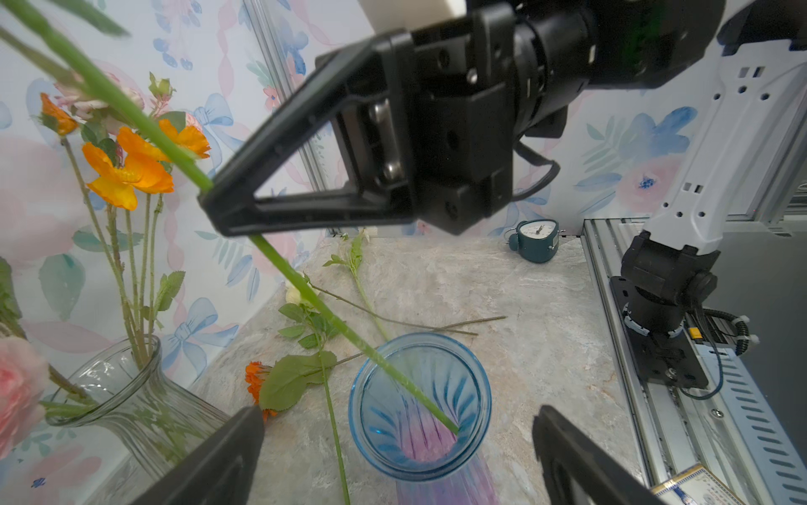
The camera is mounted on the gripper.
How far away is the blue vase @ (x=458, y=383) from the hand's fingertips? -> 13.9 cm.
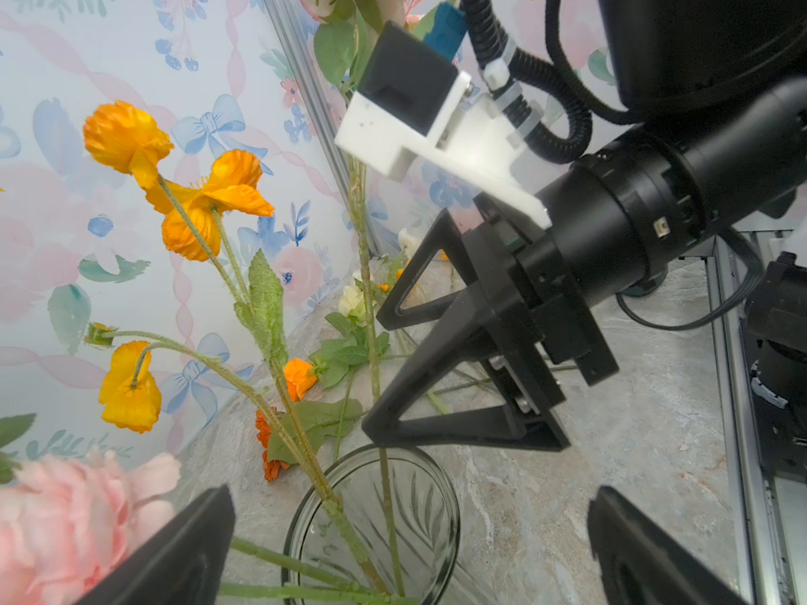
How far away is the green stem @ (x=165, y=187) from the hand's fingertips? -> 20.7 cm.
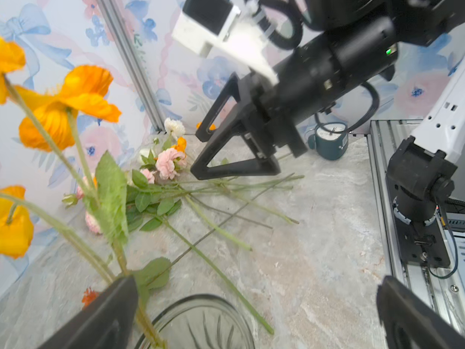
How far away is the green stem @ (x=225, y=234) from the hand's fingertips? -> 41.7 cm.
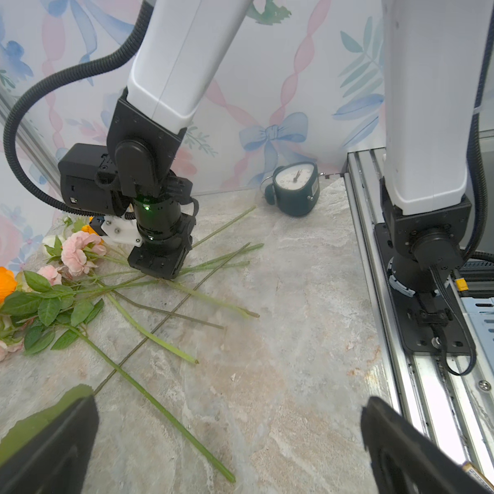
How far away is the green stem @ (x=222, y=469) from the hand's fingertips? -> 26.2 cm.
